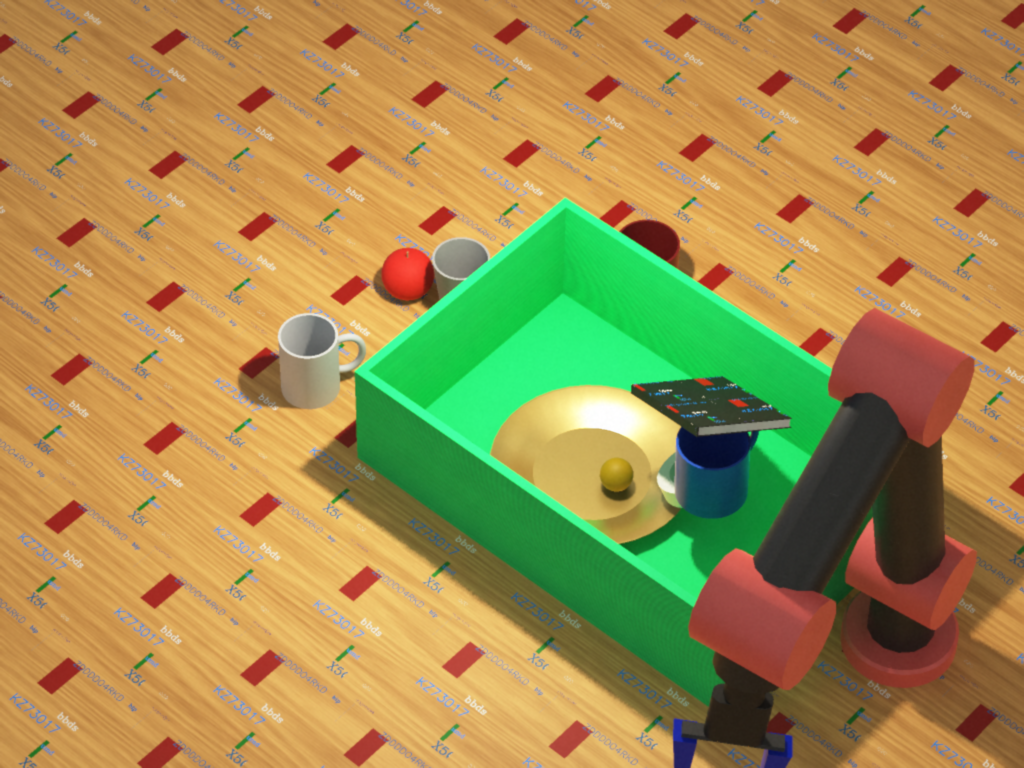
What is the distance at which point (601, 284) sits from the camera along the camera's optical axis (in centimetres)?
431.7

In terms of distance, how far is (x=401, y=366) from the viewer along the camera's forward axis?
414.4cm

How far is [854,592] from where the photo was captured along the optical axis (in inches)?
160.68

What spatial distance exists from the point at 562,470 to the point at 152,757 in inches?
25.87

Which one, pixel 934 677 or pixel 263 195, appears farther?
pixel 263 195

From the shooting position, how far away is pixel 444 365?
4236 mm

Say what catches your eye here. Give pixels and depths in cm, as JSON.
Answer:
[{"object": "plate", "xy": [577, 449], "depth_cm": 421.5}, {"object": "book", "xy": [710, 406], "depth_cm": 400.9}]

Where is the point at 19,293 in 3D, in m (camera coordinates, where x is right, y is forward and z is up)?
(-0.656, 4.385, 0.120)

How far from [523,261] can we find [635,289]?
15.0 centimetres

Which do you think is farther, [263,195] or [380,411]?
[263,195]

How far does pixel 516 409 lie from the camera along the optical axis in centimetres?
426.2

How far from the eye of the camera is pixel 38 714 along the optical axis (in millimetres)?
3947

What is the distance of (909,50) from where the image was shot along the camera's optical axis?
4.71 m

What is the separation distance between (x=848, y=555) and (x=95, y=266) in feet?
3.66

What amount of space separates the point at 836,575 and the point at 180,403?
2.912ft

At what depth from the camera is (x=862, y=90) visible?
4.66 metres

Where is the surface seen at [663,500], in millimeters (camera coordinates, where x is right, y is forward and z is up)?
(191, 4151, -147)
